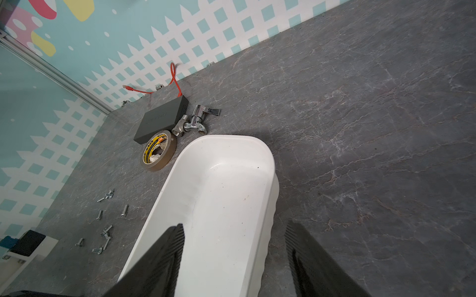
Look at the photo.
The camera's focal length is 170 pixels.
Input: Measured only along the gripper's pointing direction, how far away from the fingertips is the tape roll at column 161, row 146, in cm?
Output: about 29.2 centimeters
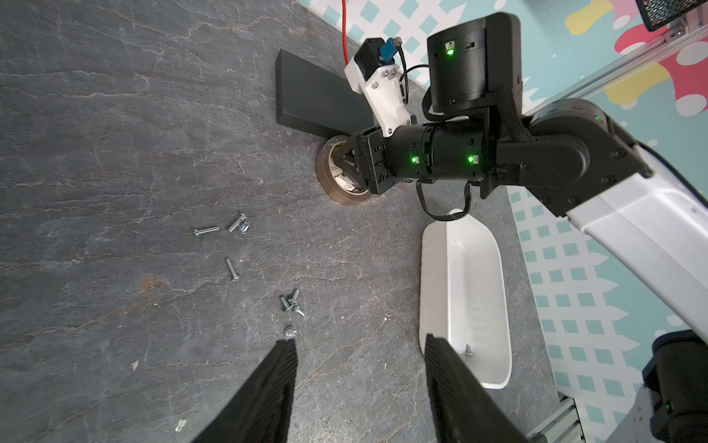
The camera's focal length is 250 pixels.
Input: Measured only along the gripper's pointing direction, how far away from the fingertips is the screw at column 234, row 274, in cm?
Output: about 13.8 centimeters
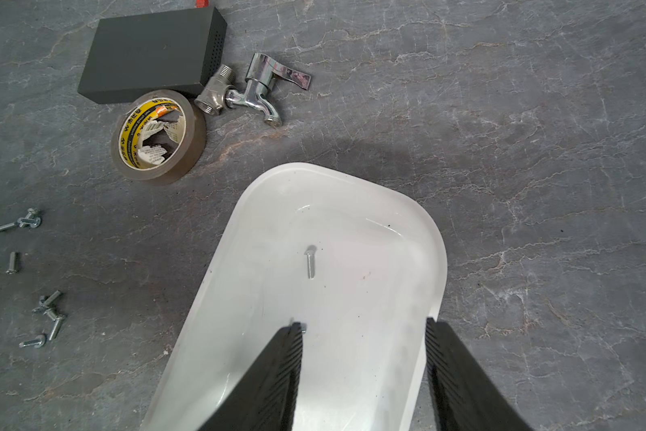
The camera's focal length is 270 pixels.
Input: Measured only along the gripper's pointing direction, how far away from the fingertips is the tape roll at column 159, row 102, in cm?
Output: about 25.6 centimeters
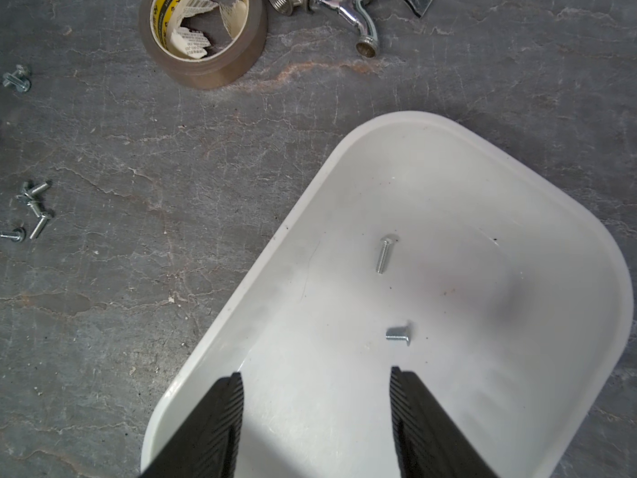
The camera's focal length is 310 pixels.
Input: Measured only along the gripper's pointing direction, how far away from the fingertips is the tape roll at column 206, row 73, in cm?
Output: about 19.1 centimeters
